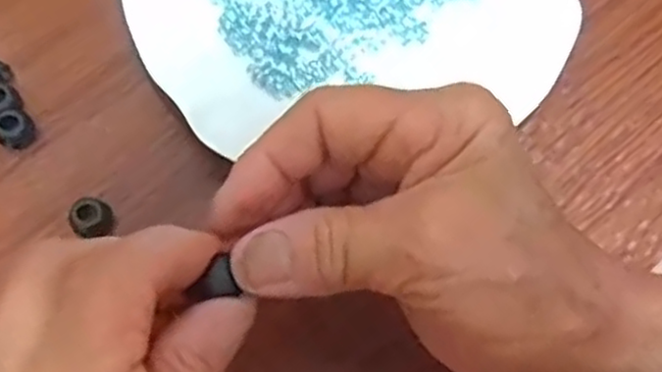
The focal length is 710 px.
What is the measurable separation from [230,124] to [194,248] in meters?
0.098

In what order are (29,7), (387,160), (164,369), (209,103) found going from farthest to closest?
(29,7) → (209,103) → (387,160) → (164,369)

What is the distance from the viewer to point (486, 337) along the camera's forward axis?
0.185 metres

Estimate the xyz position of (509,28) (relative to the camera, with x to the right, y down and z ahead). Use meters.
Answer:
(0.075, -0.066, 0.303)

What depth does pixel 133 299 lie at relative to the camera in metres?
0.159

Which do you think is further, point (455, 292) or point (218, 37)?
point (218, 37)

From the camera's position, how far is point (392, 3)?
1.026ft

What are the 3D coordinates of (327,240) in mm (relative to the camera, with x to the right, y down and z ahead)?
(-1, 15, 198)

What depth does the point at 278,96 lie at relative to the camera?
29.4 centimetres

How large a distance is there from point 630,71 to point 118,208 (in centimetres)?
23.1

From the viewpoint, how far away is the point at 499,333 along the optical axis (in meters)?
0.184

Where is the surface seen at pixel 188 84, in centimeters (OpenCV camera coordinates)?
(-5.7, -4.0, 28.5)

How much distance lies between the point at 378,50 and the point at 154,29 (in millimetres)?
94

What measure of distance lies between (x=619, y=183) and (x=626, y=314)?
12.3cm

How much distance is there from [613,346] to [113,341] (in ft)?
0.420

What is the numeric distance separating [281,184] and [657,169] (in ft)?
0.600

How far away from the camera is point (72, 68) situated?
30.9 centimetres

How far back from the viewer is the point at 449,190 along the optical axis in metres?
0.189

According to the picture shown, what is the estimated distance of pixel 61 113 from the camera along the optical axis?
0.300 m

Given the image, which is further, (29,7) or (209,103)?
(29,7)

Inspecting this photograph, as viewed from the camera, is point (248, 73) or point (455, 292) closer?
point (455, 292)

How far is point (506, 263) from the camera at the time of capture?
18.3 centimetres

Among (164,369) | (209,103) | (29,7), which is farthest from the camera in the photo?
(29,7)
